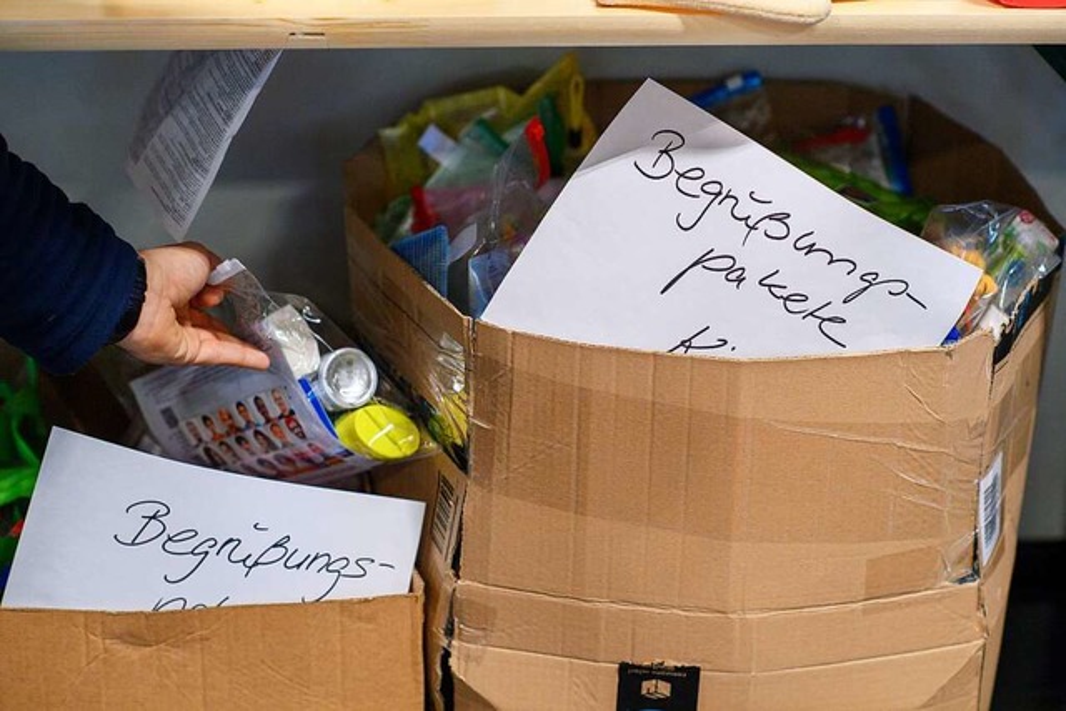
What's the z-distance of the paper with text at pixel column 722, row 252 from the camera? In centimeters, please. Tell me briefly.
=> 149 centimetres.
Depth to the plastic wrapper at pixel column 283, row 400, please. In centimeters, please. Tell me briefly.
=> About 157 centimetres from the camera.
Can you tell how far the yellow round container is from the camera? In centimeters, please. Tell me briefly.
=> Looks like 158 centimetres.
